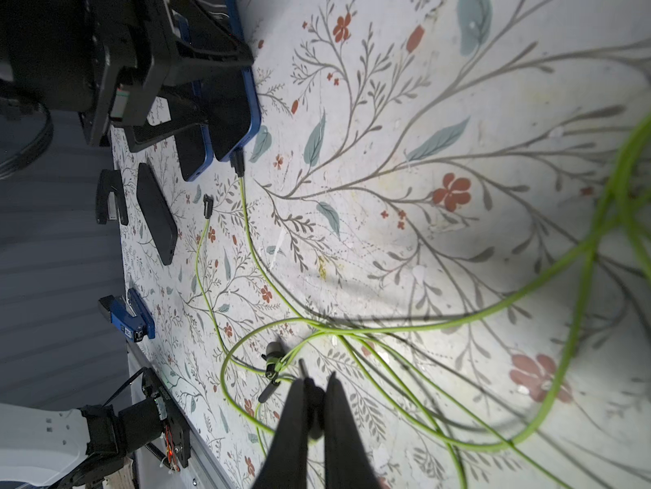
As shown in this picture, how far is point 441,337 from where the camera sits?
13.3 centimetres

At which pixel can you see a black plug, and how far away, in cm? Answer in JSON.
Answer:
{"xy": [237, 164], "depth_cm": 23.1}

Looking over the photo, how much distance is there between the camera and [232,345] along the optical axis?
0.284m

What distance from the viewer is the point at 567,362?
0.102 metres

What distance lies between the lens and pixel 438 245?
0.424ft

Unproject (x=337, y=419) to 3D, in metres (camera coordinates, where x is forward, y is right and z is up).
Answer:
(0.074, 0.003, -0.044)

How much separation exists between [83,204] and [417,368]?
2.411 ft

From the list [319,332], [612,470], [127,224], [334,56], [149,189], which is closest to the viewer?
[612,470]

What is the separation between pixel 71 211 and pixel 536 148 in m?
0.778

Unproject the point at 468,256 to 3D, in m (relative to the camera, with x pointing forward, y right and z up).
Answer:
(0.121, 0.062, -0.005)

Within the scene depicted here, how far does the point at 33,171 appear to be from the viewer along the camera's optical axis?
525 mm

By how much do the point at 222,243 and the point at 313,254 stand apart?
13.1cm

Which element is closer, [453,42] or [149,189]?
[453,42]

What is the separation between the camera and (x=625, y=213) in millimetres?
88

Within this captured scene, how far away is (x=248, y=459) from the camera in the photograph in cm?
28.6

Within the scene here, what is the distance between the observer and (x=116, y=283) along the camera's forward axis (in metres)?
0.643

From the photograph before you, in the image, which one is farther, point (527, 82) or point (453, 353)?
point (453, 353)
